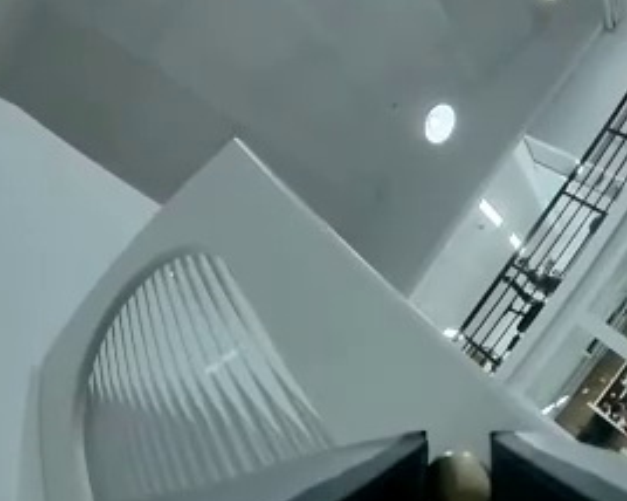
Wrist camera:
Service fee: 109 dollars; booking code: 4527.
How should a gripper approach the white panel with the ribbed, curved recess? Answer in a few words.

Slowly, without scraping its surface

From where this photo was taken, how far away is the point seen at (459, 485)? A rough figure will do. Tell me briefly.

Around 0.1 meters.

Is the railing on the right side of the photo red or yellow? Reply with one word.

Black

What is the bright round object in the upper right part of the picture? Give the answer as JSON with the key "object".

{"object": "ceiling light"}

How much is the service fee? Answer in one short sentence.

The service fee is 109 dollars.

